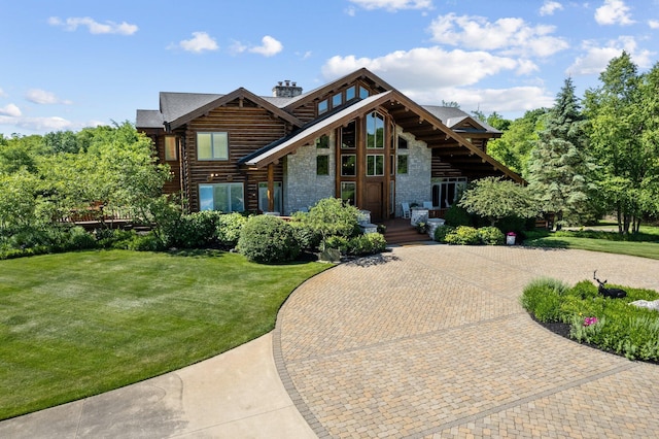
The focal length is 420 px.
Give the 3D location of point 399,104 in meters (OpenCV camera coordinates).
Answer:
(3.68, -6.08, 22.39)

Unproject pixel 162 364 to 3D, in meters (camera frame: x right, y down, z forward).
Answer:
(-3.60, 3.11, 9.08)

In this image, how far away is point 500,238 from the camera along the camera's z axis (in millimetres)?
21594

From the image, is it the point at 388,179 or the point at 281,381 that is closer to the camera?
the point at 281,381

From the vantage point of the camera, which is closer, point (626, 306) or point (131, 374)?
point (131, 374)

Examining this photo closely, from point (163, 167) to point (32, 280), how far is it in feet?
24.7

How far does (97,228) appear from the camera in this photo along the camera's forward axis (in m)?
21.3

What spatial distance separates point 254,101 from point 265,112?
3.46 ft

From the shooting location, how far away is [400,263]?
56.6ft

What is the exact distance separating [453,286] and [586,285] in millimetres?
3897

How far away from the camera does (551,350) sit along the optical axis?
9664mm

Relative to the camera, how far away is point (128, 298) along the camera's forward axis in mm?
12891

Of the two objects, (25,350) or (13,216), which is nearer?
(25,350)

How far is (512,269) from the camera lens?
1672cm

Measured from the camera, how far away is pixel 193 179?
886 inches

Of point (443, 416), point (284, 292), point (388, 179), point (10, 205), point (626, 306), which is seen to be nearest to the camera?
point (443, 416)

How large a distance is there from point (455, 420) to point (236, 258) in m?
12.4

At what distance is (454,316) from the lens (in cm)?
1172

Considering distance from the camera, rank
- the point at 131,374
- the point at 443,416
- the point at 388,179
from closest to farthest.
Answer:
the point at 443,416, the point at 131,374, the point at 388,179

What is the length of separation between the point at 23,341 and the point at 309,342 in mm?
6782

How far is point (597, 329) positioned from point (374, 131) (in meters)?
16.3

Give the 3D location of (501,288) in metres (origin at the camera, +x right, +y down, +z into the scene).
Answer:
(5.86, 2.33, 14.37)

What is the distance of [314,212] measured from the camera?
1823 centimetres
